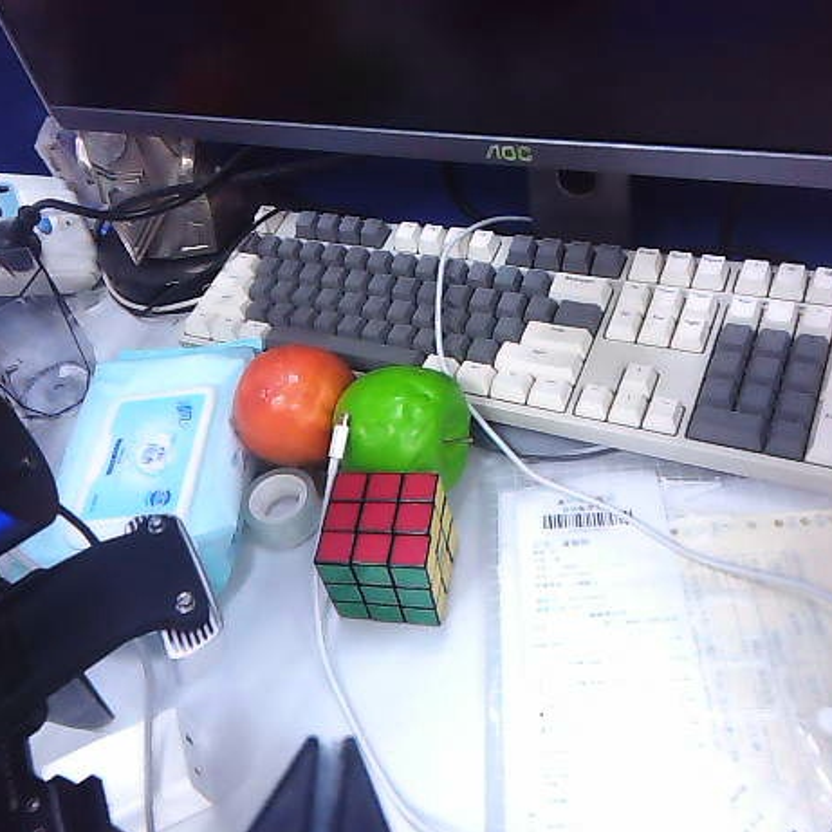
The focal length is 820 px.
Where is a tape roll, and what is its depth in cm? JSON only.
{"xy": [280, 504], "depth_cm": 49.7}
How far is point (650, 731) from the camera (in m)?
0.367
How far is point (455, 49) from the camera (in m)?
0.374
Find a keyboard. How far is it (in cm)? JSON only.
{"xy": [713, 361], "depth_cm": 46.1}
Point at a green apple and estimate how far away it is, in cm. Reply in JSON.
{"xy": [408, 410], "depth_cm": 44.1}
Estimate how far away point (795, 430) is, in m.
0.424
